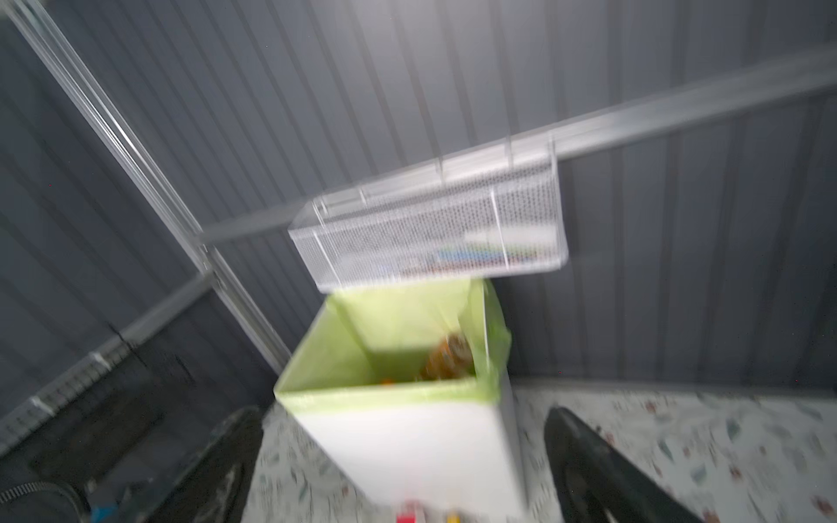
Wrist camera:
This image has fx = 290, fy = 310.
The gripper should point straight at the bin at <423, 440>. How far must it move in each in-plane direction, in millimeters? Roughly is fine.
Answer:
Right 28 millimeters and down 273 millimeters
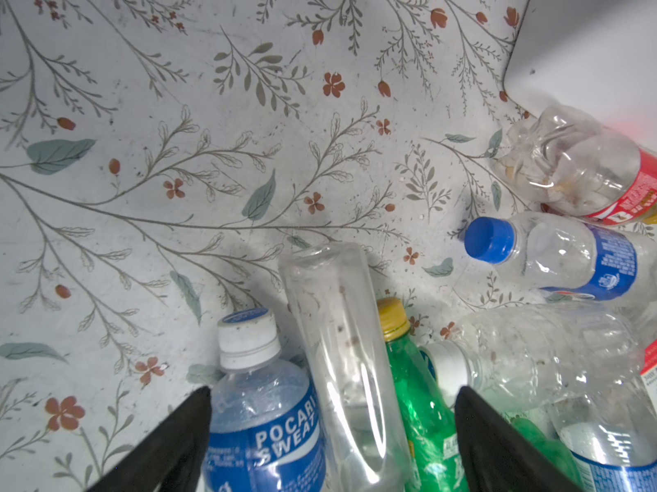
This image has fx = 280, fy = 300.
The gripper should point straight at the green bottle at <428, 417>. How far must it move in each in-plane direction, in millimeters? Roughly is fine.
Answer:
Right 54 millimeters and down 58 millimeters
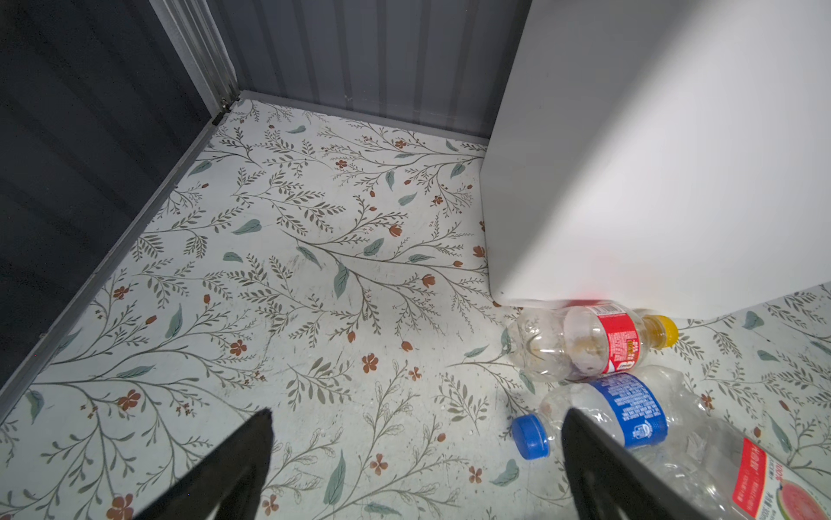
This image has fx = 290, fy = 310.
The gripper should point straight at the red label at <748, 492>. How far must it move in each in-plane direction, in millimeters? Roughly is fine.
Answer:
Right 257 millimeters and down 160 millimeters
